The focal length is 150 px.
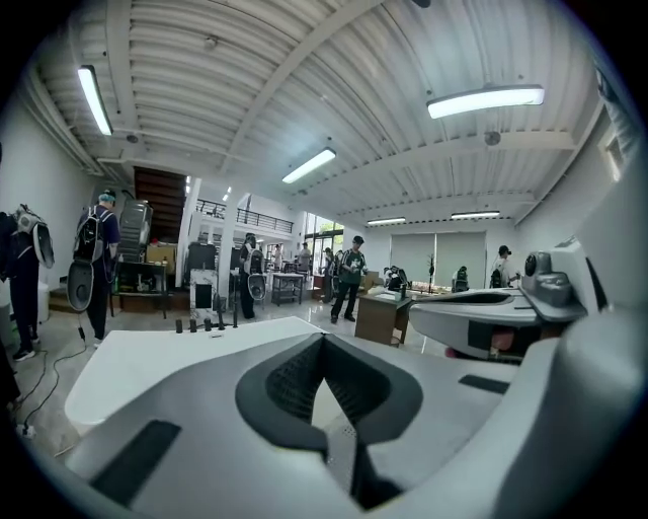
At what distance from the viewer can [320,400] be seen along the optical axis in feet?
2.248

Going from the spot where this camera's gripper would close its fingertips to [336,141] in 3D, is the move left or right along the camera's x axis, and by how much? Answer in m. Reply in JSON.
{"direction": "right", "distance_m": 0.185}

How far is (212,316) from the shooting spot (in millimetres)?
2286

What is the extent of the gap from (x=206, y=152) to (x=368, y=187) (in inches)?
129.99

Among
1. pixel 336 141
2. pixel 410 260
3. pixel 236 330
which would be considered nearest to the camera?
pixel 236 330

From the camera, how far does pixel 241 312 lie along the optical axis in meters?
2.708

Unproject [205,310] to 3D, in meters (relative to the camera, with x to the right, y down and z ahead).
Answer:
(-2.051, 0.879, 2.207)

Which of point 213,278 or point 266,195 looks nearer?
point 213,278

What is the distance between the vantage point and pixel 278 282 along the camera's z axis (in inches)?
141.73

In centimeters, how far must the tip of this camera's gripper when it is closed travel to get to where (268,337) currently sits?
115.3

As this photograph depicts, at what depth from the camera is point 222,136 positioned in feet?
5.574

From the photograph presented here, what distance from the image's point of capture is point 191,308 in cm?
205.2

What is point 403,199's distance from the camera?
3.429m

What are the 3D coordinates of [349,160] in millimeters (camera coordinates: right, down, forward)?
(448, -1687, 2319)

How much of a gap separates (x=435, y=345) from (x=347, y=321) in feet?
5.365

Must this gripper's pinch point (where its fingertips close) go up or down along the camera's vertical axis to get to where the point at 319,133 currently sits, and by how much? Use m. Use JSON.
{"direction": "up", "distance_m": 1.802}

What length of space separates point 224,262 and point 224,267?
0.102m

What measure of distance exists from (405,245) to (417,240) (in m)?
0.440

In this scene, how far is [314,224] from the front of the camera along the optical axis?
529.5 cm

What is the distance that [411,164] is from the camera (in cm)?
186.8

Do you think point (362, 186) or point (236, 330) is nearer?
point (236, 330)

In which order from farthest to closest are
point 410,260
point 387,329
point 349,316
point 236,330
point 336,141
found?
point 410,260
point 349,316
point 336,141
point 387,329
point 236,330

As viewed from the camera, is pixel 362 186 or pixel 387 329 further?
pixel 362 186

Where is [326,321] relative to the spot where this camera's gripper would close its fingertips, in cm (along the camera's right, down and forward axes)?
(5.4, 115.4, 276.2)

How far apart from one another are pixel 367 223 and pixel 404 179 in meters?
2.313

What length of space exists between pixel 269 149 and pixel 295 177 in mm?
636

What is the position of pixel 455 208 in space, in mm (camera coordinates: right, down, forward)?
(3328, -1310, 3070)
